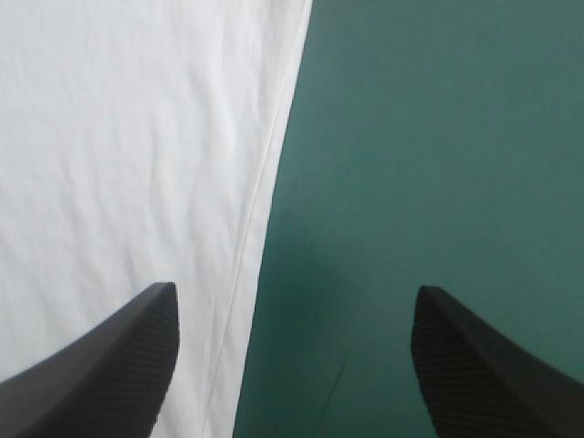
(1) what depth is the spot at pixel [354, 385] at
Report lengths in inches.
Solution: 10.2 in
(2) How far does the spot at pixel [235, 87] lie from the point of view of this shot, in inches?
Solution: 10.4 in
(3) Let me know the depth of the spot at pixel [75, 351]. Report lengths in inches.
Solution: 3.3 in
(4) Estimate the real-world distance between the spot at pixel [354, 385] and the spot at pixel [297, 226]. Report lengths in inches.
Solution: 3.8 in
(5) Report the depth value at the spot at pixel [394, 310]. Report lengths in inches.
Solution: 10.4 in
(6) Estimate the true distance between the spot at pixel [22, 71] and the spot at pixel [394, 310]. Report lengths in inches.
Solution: 10.1 in
